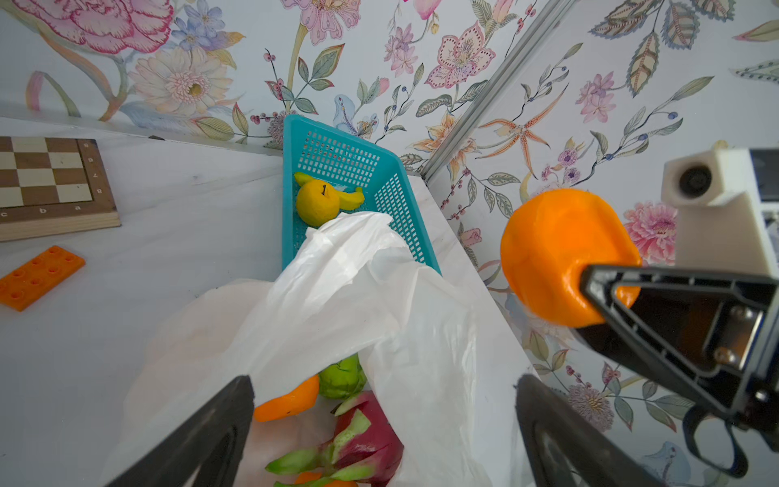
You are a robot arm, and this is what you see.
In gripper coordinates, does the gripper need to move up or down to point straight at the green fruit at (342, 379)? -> In the gripper's own frame, the vertical direction toward the green fruit at (342, 379) is down.
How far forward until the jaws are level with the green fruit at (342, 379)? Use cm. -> That'd be 16.2 centimetres.
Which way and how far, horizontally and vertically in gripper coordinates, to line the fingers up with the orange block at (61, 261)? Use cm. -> Go 35.2 centimetres to the left and 6.9 centimetres down.
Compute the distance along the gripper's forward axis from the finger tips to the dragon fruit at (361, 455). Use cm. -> About 9.2 centimetres, forward only.
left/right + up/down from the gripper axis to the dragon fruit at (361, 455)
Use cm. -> The in-plane displacement from the gripper axis to the dragon fruit at (361, 455) amounts to 2.3 centimetres to the left and 21.9 centimetres down.
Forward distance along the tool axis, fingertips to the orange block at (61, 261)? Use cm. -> 19.8 centimetres ahead.
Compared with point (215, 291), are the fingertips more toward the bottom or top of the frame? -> The fingertips are nearer the bottom of the frame than point (215, 291).
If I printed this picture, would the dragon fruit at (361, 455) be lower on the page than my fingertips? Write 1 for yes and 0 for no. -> 1.
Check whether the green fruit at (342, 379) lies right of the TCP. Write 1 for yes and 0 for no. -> 0
